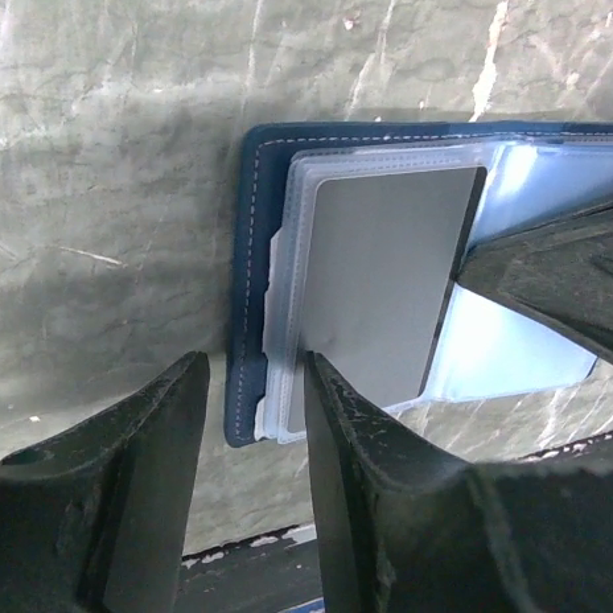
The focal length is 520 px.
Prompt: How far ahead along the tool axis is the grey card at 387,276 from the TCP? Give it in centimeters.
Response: Approximately 2.1 cm.

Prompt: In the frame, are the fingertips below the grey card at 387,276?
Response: Yes.

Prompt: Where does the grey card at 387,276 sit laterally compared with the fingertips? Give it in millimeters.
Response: 32 mm to the right, approximately.

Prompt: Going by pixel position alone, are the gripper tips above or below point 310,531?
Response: In the picture, the gripper tips are above point 310,531.

